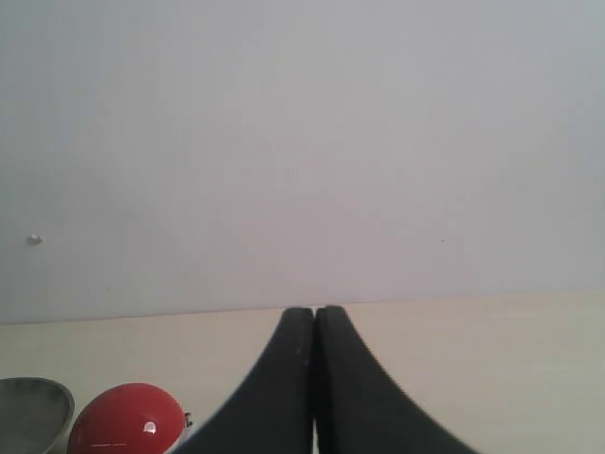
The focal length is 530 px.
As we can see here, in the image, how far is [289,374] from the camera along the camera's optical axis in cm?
8.8

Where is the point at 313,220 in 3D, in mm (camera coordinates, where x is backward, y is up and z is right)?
(-686, 9, 14)

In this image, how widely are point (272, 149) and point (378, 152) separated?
13.3 centimetres

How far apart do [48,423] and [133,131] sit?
13.64 inches

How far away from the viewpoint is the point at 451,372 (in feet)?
1.765

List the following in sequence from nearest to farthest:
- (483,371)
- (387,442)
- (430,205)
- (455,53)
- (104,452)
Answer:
(387,442) → (104,452) → (483,371) → (455,53) → (430,205)

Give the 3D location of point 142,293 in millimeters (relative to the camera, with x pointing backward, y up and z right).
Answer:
(-748, -93, -222)

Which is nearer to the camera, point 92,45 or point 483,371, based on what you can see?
point 483,371

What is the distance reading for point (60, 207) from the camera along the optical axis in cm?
72.1

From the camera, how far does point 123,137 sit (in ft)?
2.230

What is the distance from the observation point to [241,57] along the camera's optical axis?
630mm

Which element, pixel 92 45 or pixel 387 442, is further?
pixel 92 45

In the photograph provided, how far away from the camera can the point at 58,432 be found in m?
0.502

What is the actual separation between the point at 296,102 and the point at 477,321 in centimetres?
34.0

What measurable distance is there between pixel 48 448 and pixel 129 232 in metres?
0.309

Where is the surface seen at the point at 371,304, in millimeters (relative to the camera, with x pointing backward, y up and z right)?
(-708, -103, 91)

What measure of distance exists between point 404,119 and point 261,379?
581 millimetres

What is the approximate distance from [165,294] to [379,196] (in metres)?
0.327

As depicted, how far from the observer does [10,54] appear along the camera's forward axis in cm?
66.2

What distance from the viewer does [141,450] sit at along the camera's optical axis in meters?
0.413

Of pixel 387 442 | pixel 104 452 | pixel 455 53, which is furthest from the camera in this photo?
pixel 455 53

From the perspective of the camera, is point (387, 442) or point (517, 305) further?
point (517, 305)

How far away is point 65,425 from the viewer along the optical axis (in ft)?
1.663
